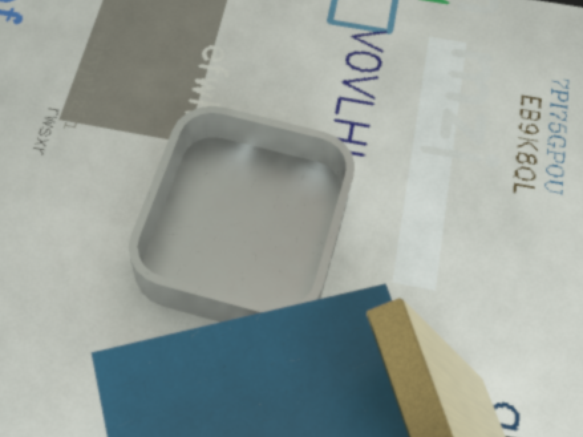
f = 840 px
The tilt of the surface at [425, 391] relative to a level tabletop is 25°.
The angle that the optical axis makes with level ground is 61°.
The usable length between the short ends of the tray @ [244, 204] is 2.4 inches.
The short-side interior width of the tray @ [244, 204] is 2.1 inches.
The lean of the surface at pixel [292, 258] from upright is 90°.
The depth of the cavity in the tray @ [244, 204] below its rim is 0.5 inches.
